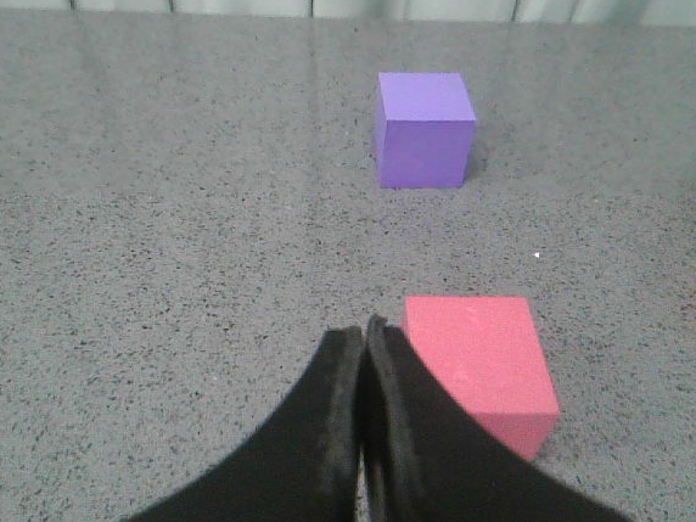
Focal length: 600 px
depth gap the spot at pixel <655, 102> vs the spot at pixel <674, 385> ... 19.4 centimeters
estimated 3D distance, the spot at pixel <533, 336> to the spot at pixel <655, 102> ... 35.9 centimeters
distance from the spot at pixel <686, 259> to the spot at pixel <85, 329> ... 37.5 centimeters
